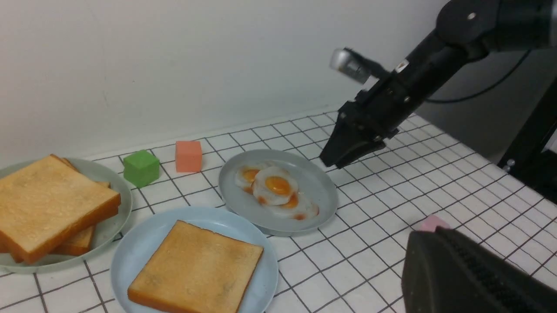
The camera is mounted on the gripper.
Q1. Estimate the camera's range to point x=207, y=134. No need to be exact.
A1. It's roughly 727 millimeters from the lens.

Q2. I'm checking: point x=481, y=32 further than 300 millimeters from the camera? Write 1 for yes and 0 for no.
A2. 1

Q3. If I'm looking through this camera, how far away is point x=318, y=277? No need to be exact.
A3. I'd estimate 525 millimeters.

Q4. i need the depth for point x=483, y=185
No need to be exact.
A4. I'd say 827 millimeters.

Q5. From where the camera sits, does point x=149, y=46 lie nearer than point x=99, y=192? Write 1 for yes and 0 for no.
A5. 0

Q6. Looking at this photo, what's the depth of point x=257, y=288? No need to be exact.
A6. Depth: 482 millimeters.

